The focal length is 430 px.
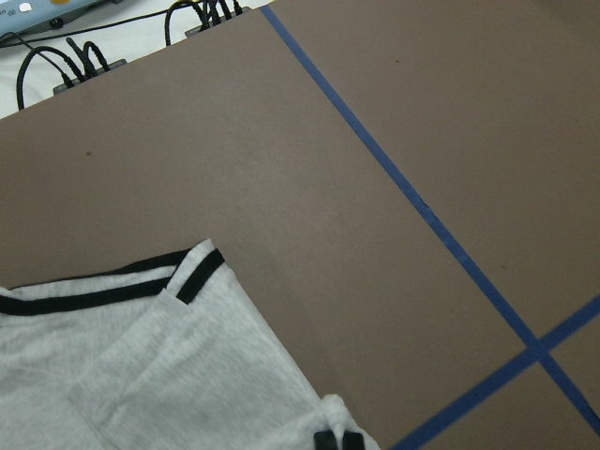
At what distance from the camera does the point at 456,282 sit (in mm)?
323

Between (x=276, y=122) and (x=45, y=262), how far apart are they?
21.9 cm

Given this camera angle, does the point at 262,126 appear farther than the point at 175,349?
Yes

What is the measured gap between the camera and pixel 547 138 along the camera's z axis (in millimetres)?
378

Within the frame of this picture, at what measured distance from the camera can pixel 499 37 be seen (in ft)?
1.410

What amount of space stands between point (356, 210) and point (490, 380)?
0.154 meters

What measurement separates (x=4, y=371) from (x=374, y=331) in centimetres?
25.8

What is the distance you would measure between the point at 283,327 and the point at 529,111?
0.292 m

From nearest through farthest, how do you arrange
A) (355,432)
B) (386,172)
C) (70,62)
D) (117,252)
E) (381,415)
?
(355,432) → (381,415) → (117,252) → (386,172) → (70,62)

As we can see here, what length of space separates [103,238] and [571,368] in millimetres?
353

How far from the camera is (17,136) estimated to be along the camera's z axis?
1.260 ft

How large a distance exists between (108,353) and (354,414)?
17.1 centimetres

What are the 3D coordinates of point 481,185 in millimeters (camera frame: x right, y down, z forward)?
(149, -32, 358)

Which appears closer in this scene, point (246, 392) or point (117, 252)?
point (246, 392)

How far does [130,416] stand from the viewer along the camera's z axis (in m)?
0.284

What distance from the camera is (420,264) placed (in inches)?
12.95

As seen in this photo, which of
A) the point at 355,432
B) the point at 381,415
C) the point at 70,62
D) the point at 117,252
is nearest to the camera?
the point at 355,432

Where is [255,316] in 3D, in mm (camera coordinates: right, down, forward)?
(-31, 64, 299)

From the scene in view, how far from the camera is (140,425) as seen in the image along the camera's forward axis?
0.925 feet

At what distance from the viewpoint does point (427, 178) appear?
1.185 ft

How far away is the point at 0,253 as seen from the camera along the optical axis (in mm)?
335

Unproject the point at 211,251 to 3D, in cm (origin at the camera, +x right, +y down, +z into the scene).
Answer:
(-6.5, 2.0, 31.2)
